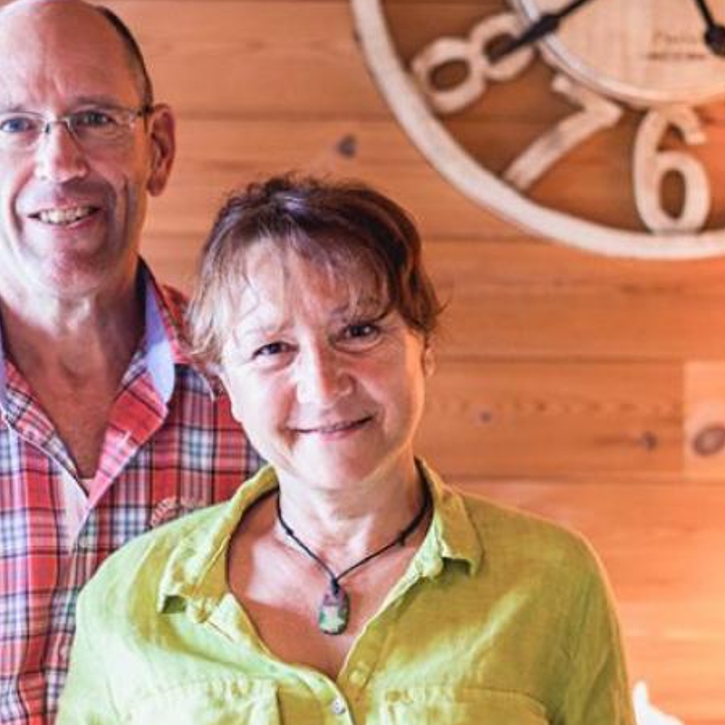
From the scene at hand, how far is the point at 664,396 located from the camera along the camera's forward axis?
7.25 feet

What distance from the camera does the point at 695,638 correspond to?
2221 millimetres

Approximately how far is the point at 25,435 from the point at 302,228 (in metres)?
0.43

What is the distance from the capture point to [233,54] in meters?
2.20

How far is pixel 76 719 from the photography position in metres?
1.31

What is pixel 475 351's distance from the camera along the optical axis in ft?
7.24

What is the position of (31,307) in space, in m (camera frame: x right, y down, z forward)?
(-0.33, -0.05, 1.59)

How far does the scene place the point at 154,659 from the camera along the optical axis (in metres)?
1.27

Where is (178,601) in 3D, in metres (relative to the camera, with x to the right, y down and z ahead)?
(-0.15, 0.19, 1.29)

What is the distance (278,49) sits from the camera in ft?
7.21

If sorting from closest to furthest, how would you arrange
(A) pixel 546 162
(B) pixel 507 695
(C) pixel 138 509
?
(B) pixel 507 695, (C) pixel 138 509, (A) pixel 546 162

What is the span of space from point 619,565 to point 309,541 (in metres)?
0.99

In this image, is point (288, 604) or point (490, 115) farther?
point (490, 115)

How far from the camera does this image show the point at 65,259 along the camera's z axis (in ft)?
5.01

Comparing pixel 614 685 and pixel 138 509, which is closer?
pixel 614 685

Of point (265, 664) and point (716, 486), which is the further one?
point (716, 486)

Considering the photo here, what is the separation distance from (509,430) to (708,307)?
1.05 feet

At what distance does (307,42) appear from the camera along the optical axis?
2196mm

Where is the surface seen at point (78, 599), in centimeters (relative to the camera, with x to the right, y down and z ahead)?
(-25, 21, 140)

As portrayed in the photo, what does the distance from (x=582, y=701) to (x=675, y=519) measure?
38.3 inches

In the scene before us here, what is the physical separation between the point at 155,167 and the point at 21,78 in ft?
0.55

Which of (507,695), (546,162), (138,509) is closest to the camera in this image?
(507,695)

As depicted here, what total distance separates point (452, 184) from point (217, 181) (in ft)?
1.06
